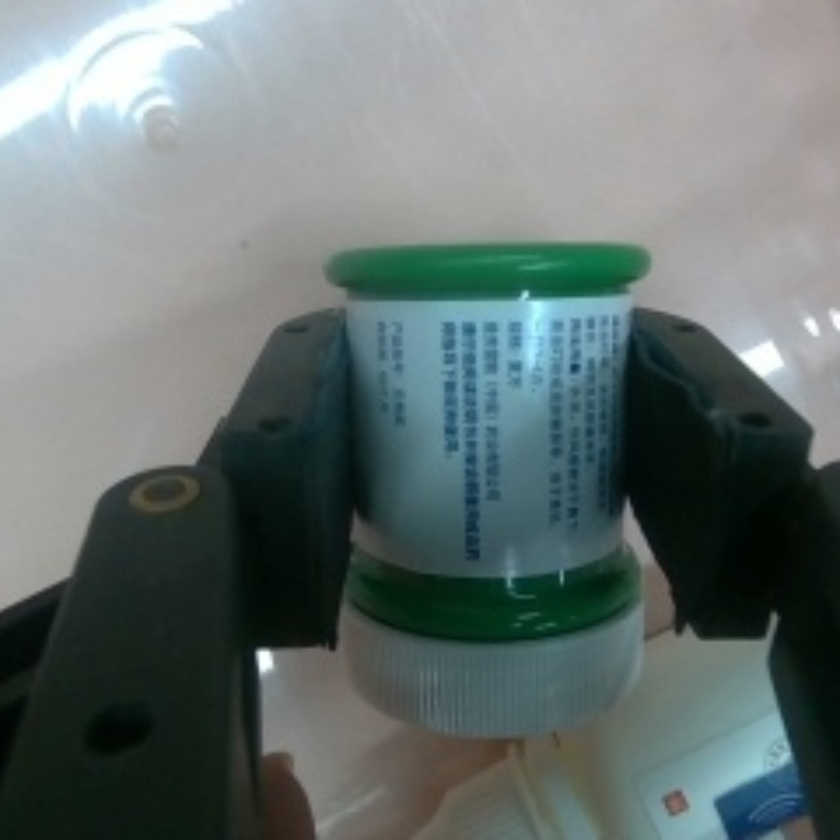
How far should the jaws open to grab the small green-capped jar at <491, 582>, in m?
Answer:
Approximately 0.031 m.
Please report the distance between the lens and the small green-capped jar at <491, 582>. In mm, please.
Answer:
Roughly 87 mm.
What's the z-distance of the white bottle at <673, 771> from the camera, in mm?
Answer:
It's roughly 100 mm from the lens.
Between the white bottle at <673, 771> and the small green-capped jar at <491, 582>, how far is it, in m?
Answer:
It comes to 0.039 m.
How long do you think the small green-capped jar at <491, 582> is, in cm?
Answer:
I'd say 5.5 cm.
